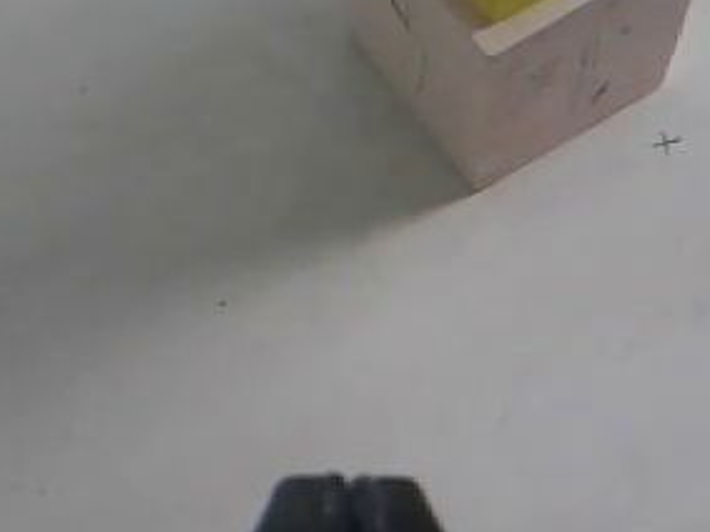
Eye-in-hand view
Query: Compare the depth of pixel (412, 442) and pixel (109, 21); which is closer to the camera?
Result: pixel (412, 442)
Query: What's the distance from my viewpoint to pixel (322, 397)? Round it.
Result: around 38 centimeters
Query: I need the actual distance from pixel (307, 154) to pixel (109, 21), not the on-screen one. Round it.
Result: around 9 centimeters
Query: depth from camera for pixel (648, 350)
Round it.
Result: around 38 centimeters
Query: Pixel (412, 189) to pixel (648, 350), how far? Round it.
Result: around 9 centimeters
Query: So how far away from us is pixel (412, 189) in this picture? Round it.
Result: around 41 centimeters
